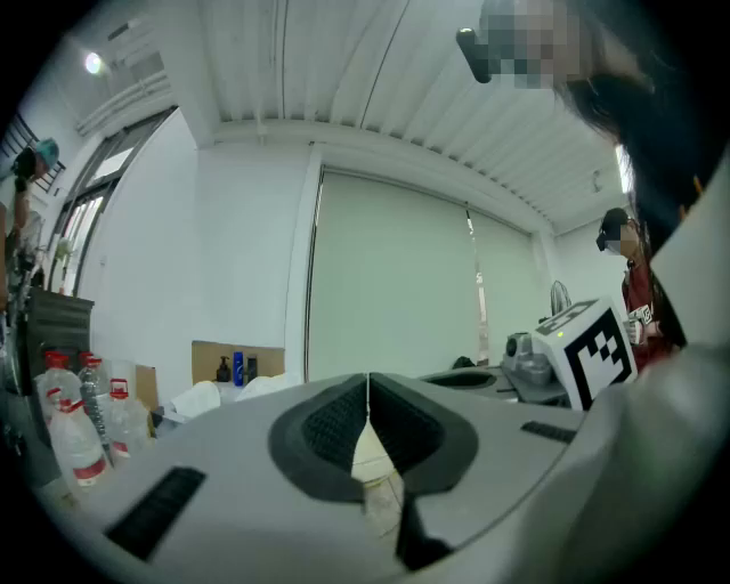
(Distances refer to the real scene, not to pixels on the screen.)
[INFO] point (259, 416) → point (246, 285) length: 1.08 m
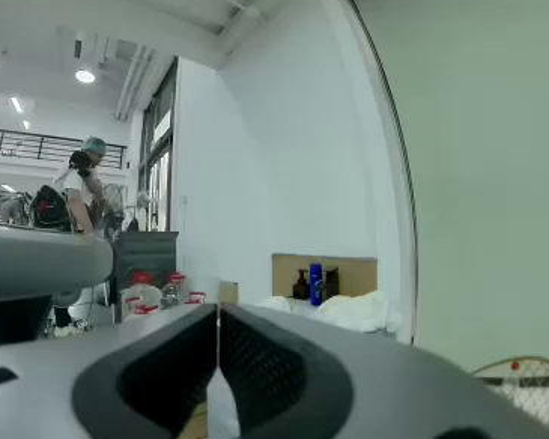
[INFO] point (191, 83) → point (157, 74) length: 2.69 m
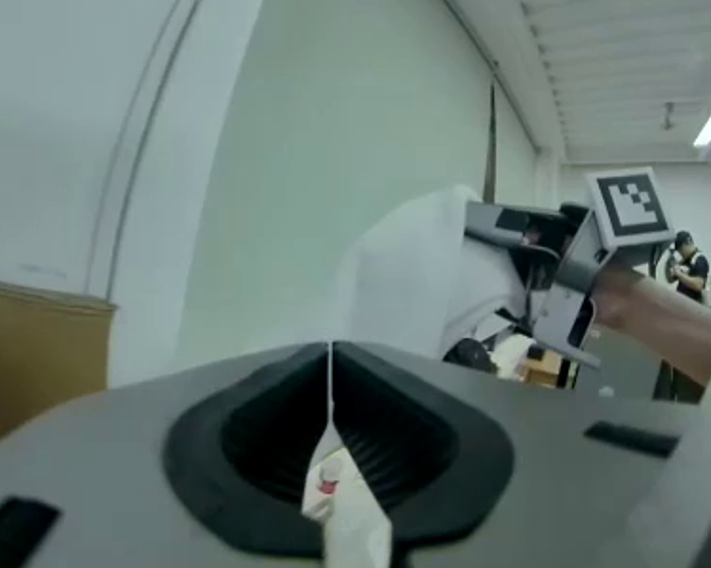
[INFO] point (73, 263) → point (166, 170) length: 0.16 m
